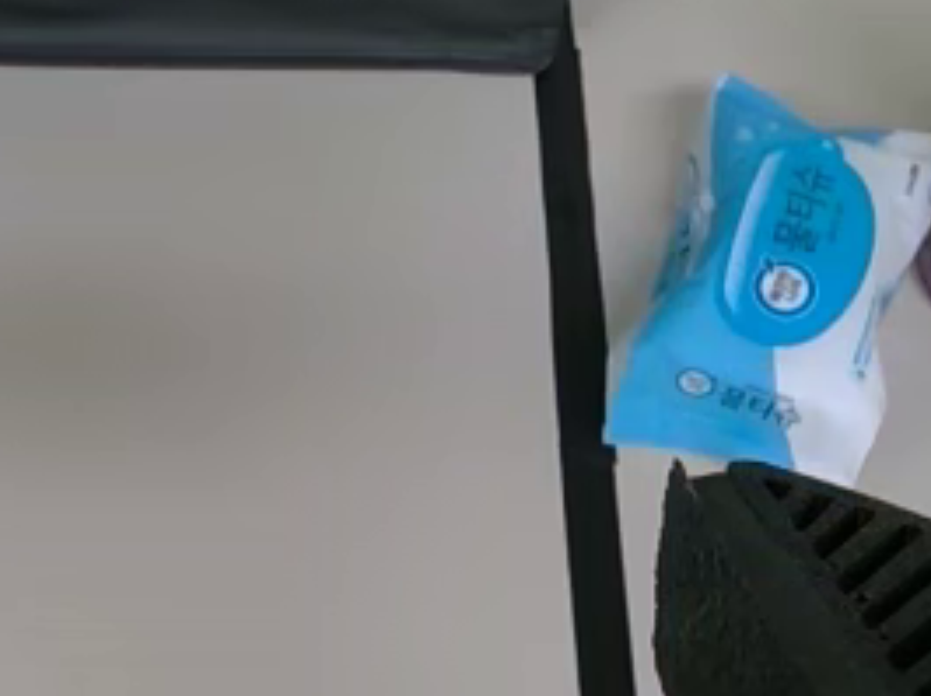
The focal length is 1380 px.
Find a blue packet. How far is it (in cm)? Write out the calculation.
Pixel: (799, 225)
Edges: (667, 258), (878, 319)
Span in the image = √((878 − 667)² + (319 − 258)²) = 220 px
Real span ≈ 7.2 cm
Depth = focal length × real span / span in the image = 1380 × 7.2 / 220 = 45.2 cm
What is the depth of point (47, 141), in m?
0.522
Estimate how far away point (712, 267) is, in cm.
44.2
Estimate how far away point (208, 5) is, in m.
0.518
